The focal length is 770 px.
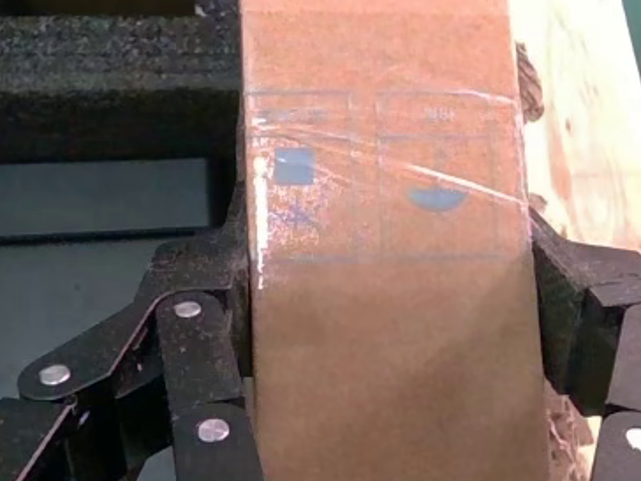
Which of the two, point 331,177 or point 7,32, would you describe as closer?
point 331,177

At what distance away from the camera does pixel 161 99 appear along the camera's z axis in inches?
13.78

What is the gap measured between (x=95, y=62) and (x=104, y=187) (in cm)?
8.2

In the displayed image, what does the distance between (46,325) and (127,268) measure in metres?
0.049

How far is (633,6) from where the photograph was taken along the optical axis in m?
1.219

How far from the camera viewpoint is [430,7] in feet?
0.475

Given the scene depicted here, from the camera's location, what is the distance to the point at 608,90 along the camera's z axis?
3.428 ft

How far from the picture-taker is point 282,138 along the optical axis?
5.49 inches

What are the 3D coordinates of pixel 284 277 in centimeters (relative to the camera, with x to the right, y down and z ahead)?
(-0.6, 0.6, 13.6)

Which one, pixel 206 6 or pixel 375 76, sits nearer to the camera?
pixel 375 76

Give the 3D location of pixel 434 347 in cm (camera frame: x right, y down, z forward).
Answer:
(2.0, 1.9, 13.7)

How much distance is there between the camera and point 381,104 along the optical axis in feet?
0.465

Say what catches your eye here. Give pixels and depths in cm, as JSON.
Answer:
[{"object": "box", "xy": [386, 302], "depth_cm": 13.7}]

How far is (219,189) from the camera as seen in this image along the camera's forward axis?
413 mm

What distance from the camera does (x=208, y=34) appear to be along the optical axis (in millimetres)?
350

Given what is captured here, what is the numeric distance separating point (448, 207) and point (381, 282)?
0.74 inches

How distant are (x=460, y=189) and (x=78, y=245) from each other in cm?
31.0

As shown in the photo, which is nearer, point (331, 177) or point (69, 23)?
point (331, 177)
